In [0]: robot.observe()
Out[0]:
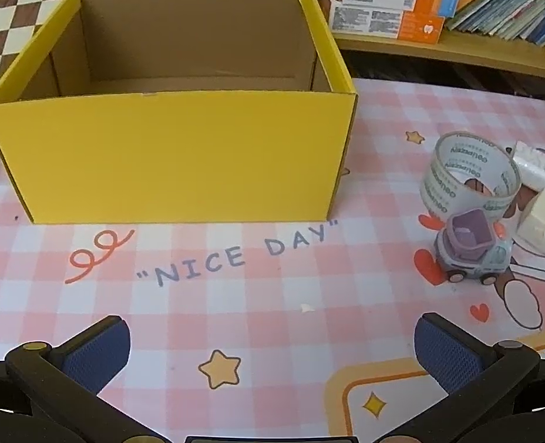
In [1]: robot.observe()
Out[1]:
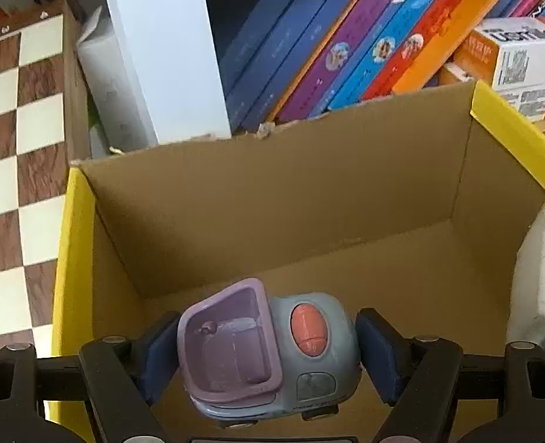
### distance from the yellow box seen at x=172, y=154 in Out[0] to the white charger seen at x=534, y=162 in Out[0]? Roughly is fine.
34 cm

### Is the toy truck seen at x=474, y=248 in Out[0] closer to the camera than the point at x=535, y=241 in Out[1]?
nope

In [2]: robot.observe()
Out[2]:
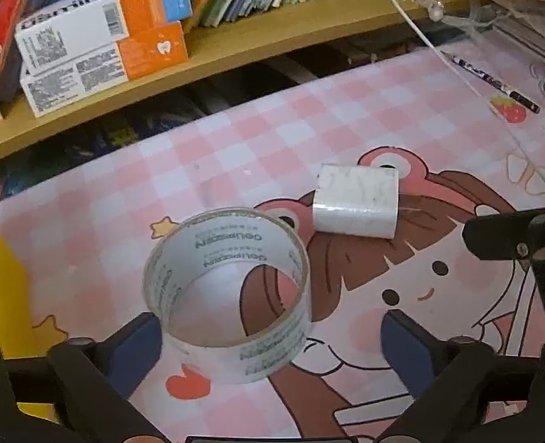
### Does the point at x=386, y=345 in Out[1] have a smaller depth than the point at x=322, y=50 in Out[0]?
yep

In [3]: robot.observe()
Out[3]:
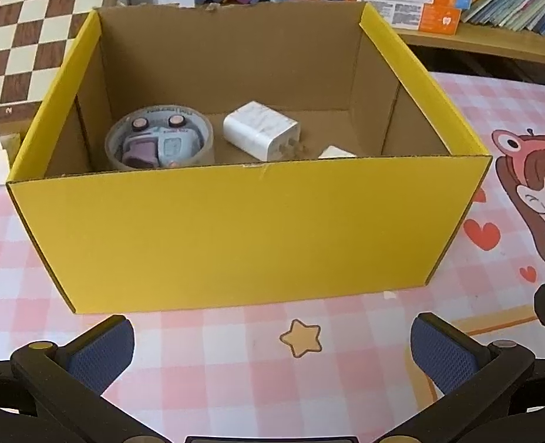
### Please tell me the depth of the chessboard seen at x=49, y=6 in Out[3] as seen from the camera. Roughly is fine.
35 cm

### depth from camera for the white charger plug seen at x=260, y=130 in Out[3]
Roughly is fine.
35 cm

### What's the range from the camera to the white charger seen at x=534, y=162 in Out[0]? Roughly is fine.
37 cm

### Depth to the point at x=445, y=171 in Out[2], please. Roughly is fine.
30 cm

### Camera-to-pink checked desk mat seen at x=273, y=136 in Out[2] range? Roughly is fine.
34 cm

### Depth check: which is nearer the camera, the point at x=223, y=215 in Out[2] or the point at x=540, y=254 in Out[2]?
the point at x=540, y=254 in Out[2]

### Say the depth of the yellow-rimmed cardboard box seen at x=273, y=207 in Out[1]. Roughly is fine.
25 cm

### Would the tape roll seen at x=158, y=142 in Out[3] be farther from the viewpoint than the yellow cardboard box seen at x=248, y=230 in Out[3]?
yep

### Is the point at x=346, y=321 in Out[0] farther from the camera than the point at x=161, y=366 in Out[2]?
yep

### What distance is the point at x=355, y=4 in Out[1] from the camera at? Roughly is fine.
28 cm

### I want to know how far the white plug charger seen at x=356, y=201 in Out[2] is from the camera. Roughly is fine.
25 cm

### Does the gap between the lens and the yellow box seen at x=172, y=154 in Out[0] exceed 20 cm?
yep

